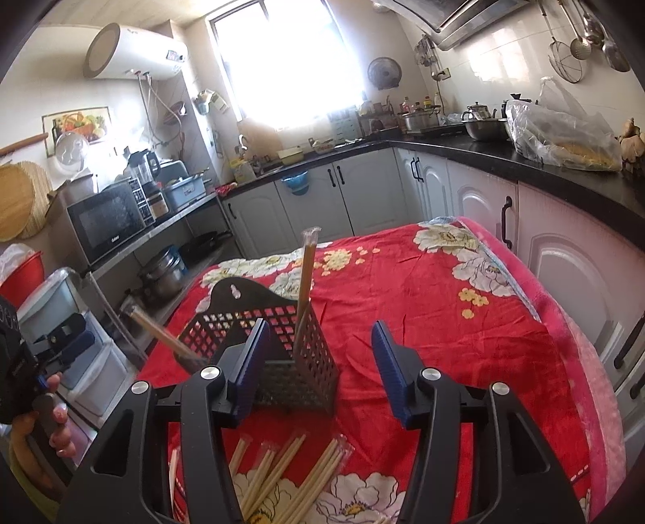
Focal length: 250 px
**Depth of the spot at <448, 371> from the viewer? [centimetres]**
That's 22.7 centimetres.

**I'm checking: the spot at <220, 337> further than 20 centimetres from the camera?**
Yes.

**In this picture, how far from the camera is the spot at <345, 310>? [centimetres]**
Roughly 39.1 centimetres.

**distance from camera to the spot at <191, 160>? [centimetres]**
171.7 centimetres, roughly.

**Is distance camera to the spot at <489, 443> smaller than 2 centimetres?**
No.

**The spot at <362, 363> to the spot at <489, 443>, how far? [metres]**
Close to 0.251 metres.

